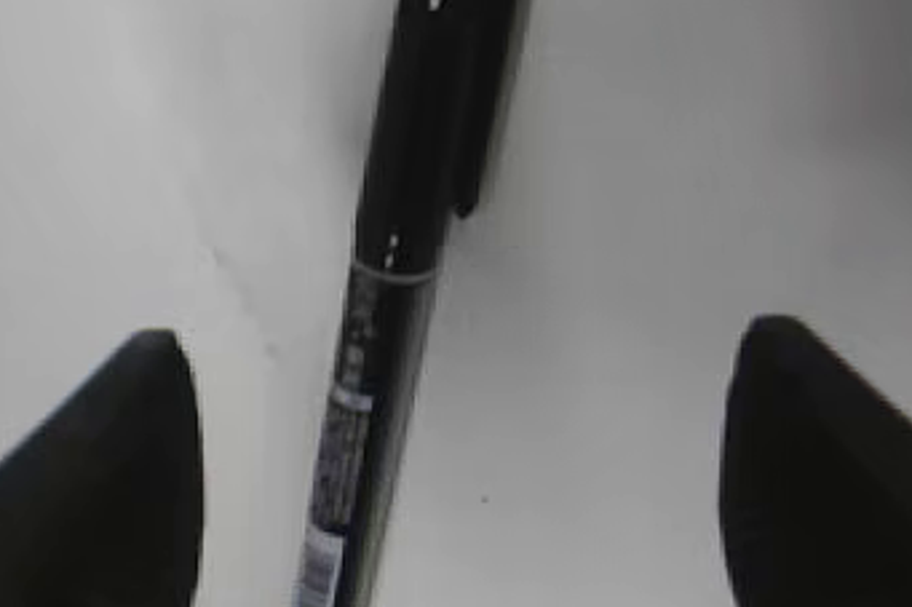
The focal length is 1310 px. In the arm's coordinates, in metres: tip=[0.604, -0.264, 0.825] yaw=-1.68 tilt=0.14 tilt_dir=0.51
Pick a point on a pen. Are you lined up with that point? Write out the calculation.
Pen: pixel (453, 36)
Where the gripper would land: (488, 244)
Error right in the picture ≈ -0.004 m
Error up in the picture ≈ 0.029 m
Picture right, in the arm's axes = (cos(yaw), sin(yaw)) = (cos(-1.68), sin(-1.68)) = (-0.109, -0.994)
Picture up, in the arm's axes = (-sin(yaw), cos(yaw)) = (0.994, -0.109)
Move = error right × picture right + error up × picture up = -0.004 × (-0.109, -0.994) + 0.029 × (0.994, -0.109) = (0.029, 0.001) m
Target = tip + move = (0.604, -0.264) + (0.029, 0.001) = (0.633, -0.263) m
Distance to move = √(0.029² + 0.001²) = 0.029 m
Lined up (within 0.02 m)? 0.029 ≥ 0.02, so no
